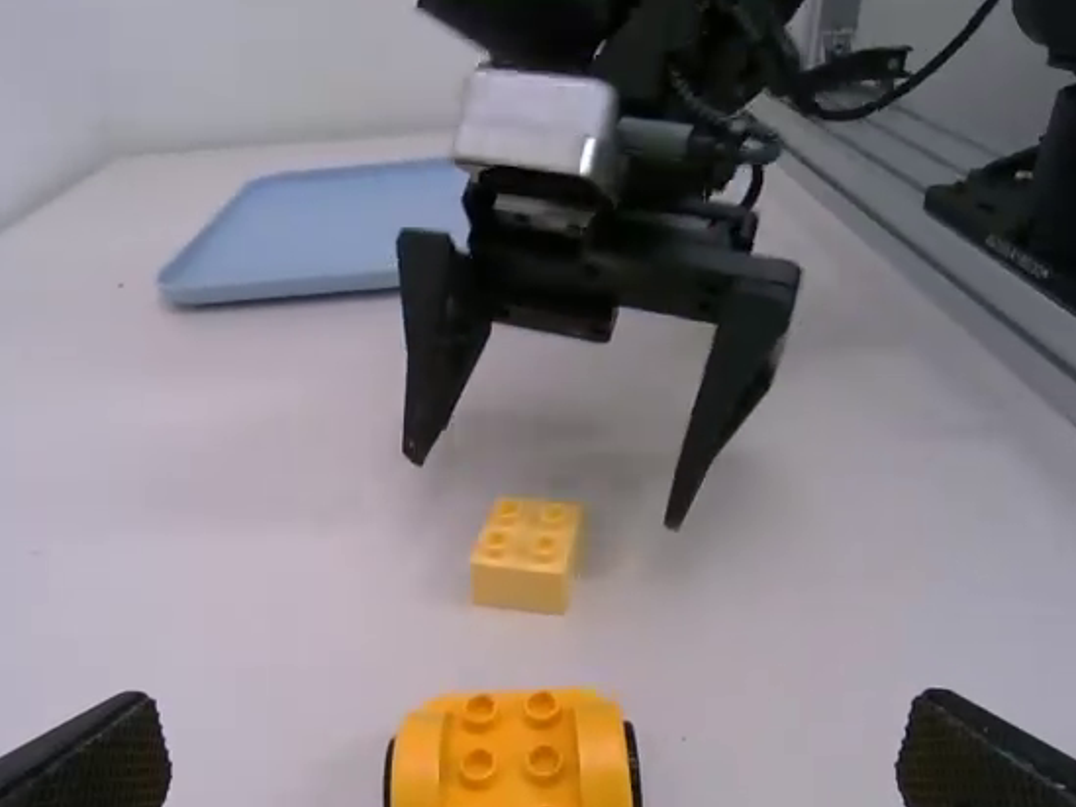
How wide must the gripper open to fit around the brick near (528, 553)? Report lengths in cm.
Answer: 3.4 cm
